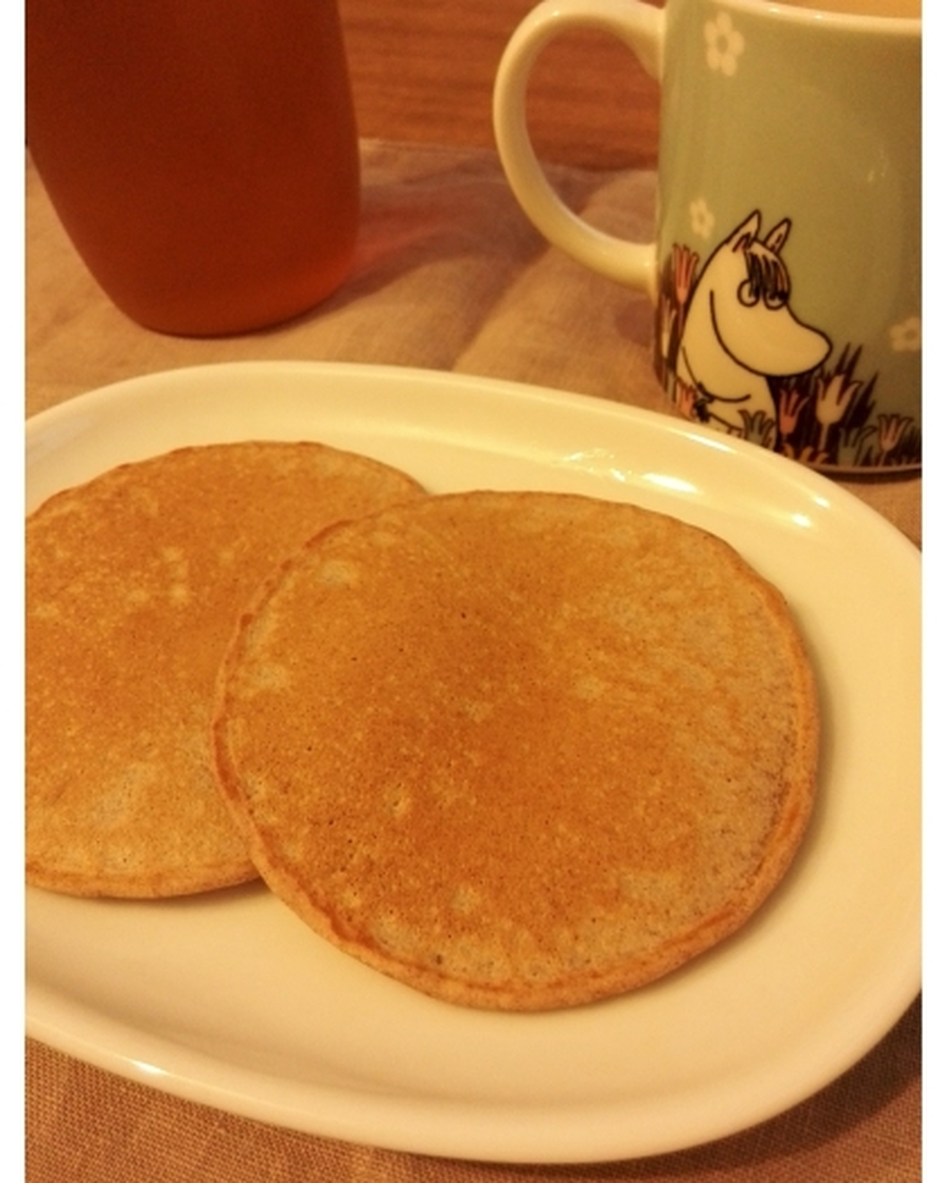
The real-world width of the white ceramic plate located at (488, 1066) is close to 17 cm.
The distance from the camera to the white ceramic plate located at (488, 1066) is 28 cm.
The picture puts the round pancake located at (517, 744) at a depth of 31 cm.
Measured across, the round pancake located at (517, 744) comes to 11 cm.
